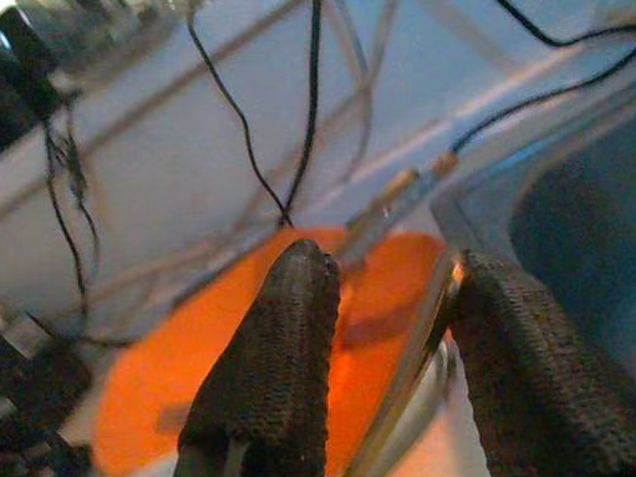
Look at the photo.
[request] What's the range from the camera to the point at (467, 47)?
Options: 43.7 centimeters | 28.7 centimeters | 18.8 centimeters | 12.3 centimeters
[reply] 43.7 centimeters
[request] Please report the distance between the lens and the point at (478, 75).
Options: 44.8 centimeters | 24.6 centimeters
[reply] 44.8 centimeters
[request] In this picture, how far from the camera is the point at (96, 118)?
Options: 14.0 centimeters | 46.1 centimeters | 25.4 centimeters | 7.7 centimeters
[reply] 46.1 centimeters
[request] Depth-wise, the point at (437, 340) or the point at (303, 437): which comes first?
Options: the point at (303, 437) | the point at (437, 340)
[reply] the point at (303, 437)
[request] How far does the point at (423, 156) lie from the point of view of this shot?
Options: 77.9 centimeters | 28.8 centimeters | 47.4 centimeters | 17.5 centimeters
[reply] 47.4 centimeters
